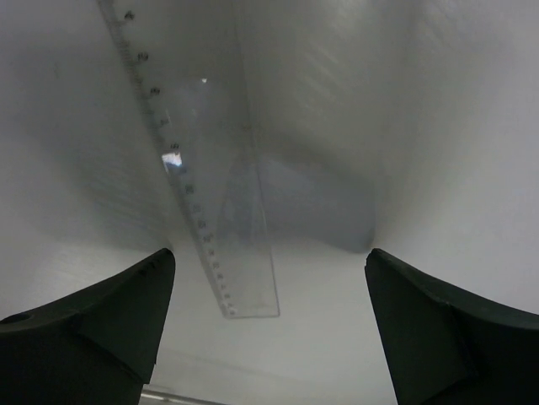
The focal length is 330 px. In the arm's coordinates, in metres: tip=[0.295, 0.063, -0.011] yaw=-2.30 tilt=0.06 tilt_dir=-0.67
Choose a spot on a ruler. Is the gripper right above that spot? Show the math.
Ruler: at (225, 219)
Going straight down, the gripper lands at: (269, 247)
Gap right in the picture ≈ -0.019 m
Gap up in the picture ≈ 0.019 m
Picture right, in the arm's axes = (cos(yaw), sin(yaw)) = (cos(-2.30), sin(-2.30)) = (-0.666, -0.746)
Picture up, in the arm's axes = (-sin(yaw), cos(yaw)) = (0.746, -0.666)
Move = gap right * picture right + gap up * picture up = -0.019 * (-0.666, -0.746) + 0.019 * (0.746, -0.666) = (0.027, 0.002) m
Target = tip + move = (0.295, 0.063) + (0.027, 0.002) = (0.322, 0.065) m
Length of the move = sqrt(0.027^2 + 0.002^2) = 0.027 m
Lined up (within 0.02 m)? 0.027 >= 0.02, so no
